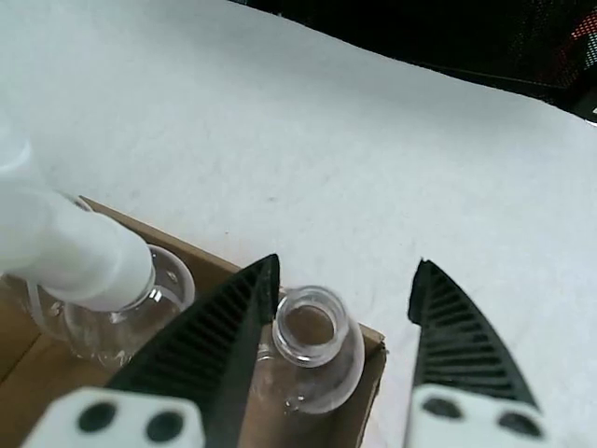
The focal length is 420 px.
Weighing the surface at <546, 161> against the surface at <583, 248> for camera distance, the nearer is the surface at <583, 248>.
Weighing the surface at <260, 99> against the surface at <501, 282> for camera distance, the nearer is the surface at <501, 282>.
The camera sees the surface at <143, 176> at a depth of 27.7 cm.
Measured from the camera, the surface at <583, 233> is 29.6 cm away.
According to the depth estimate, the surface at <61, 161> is 27.7 cm from the camera.
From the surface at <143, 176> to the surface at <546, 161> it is 30.3 cm.
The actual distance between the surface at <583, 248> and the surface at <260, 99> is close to 25.8 cm.
